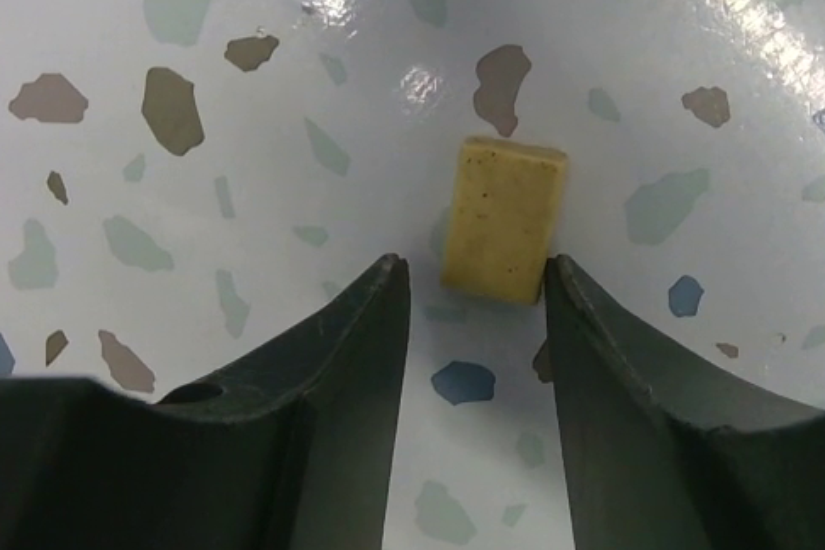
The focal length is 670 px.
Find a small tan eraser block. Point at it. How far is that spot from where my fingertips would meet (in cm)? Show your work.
Where the fingertips would meet: pixel (473, 270), depth ≈ 14.9 cm
Small tan eraser block: pixel (510, 184), depth ≈ 13.9 cm
Forward = object depth - fingertip depth = 13.9 - 14.9 = -1.0 cm
Right of the fingertips ≈ 0.8 cm
Down from the fingertips ≈ -1.9 cm
Total distance = √(forward² + right² + down²) = √((-1.0)² + 0.8² + (-1.9)²) = 2.3 cm
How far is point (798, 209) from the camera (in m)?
0.14
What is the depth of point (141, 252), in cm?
17.2
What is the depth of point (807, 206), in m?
0.14
